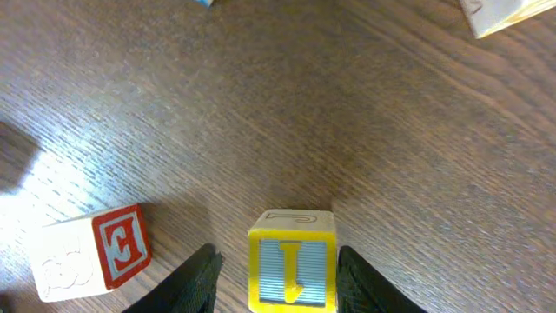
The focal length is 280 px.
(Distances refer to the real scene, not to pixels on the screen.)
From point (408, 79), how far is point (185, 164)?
0.104 meters

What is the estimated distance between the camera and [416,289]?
11.8 cm

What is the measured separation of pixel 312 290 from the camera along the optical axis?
0.091 m

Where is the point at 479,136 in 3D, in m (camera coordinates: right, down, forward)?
(0.082, -0.008, 0.112)

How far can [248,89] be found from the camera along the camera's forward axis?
0.413 ft

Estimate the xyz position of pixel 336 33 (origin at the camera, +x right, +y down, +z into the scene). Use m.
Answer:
(0.026, -0.052, 0.119)

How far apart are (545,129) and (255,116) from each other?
11.5 centimetres

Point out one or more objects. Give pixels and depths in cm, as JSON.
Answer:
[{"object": "yellow-faced block", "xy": [291, 265], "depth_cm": 9.2}]

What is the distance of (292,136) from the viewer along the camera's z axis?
0.405 feet

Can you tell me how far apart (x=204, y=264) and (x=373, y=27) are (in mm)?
111

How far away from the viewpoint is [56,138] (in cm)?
14.2

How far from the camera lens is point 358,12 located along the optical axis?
11.8 cm

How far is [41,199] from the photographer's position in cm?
14.5

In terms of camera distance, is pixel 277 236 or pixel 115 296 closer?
pixel 277 236

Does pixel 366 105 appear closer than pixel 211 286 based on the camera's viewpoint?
No

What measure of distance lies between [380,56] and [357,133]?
3.3cm

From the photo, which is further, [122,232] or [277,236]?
[122,232]

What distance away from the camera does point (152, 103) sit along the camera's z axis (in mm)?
133
